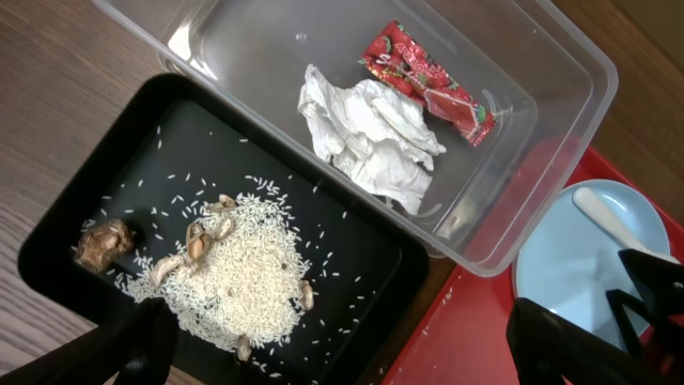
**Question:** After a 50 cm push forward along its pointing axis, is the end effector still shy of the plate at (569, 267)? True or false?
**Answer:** False

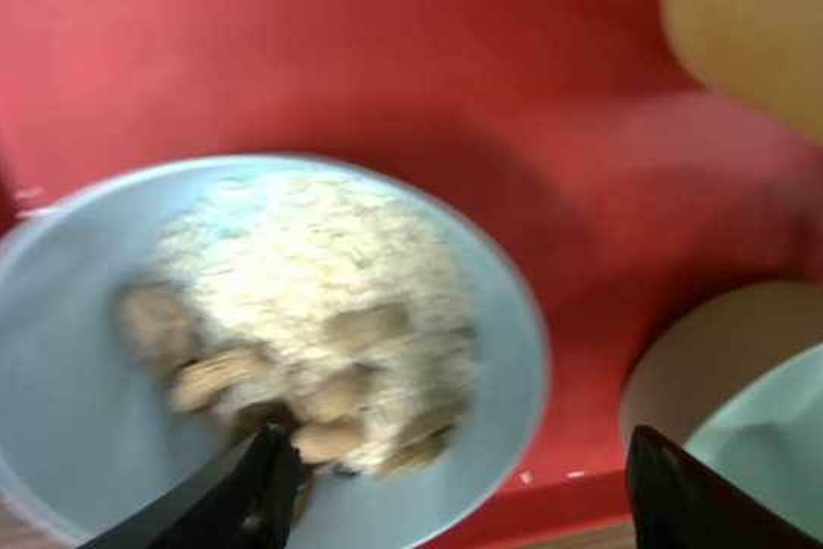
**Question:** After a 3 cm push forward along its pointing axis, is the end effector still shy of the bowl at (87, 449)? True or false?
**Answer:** False

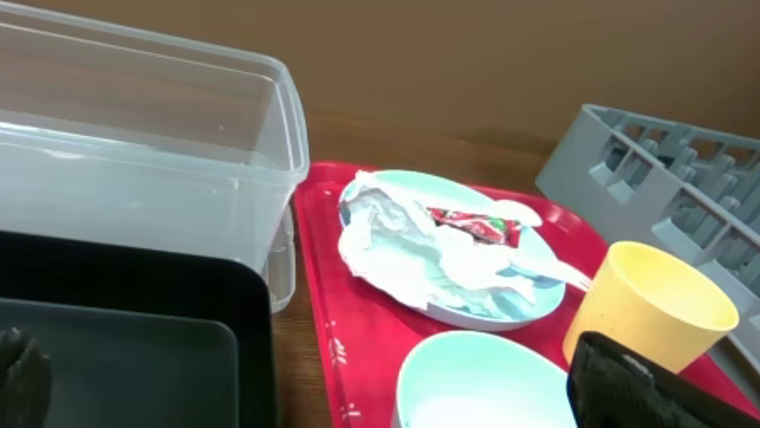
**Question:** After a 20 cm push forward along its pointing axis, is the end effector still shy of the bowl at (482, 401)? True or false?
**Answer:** False

